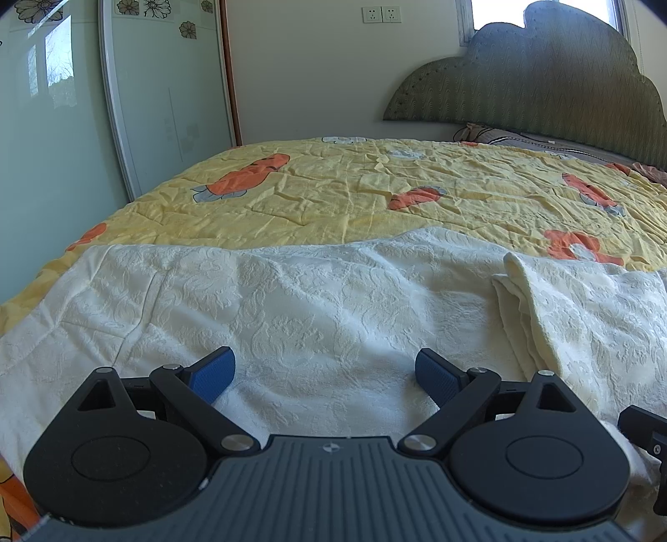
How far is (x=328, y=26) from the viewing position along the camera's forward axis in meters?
1.06

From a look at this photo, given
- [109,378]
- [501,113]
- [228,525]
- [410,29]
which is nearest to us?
[228,525]

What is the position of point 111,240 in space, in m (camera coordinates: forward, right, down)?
(0.287, -0.245, -0.044)

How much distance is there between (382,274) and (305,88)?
54.91 inches

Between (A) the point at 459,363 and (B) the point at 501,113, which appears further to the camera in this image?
(B) the point at 501,113

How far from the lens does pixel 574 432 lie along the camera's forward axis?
0.168ft

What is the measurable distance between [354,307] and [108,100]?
3.051 feet

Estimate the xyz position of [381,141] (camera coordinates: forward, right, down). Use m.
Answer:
(0.650, 0.119, -0.313)

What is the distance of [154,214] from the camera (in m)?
0.35

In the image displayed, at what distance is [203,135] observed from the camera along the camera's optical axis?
1136mm

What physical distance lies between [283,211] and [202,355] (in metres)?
0.21

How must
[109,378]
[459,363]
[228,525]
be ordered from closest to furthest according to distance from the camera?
1. [228,525]
2. [109,378]
3. [459,363]

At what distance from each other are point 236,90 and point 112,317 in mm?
1508

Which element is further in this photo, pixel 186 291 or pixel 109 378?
pixel 186 291

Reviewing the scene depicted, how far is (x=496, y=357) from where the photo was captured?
14.5 cm

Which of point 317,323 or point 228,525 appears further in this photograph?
point 317,323

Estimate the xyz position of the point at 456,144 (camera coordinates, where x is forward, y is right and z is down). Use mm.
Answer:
(634, 298, -316)

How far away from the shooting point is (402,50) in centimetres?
107.9

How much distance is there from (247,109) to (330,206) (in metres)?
1.34

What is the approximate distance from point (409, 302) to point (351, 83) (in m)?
1.38

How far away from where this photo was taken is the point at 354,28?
1050mm

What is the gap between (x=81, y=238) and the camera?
1.035 ft

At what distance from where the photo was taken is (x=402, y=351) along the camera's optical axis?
0.15 meters
